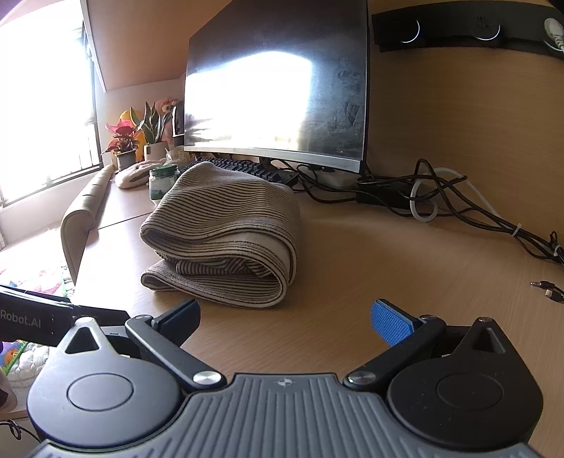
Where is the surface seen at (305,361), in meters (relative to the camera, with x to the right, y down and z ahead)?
(0.012, 0.083, 0.172)

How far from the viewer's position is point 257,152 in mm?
474

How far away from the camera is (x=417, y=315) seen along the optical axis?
0.199 meters

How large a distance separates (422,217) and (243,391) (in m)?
0.381

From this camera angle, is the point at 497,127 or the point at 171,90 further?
the point at 171,90

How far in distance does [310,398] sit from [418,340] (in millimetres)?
43

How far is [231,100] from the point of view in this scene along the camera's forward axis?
1.706 ft

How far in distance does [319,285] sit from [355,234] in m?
0.123

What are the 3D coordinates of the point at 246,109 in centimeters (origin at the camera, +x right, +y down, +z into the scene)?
(-8.4, -26.8, 47.4)

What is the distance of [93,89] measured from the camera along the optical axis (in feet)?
3.874

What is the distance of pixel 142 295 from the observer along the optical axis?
249mm

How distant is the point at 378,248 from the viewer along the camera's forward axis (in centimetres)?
30.7

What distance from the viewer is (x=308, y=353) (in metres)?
0.179

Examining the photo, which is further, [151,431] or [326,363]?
[326,363]

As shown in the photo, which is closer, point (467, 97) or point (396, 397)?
point (396, 397)

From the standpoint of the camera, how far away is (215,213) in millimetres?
258

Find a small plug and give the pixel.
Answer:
(546, 287)

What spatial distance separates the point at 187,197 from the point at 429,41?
44.5 centimetres
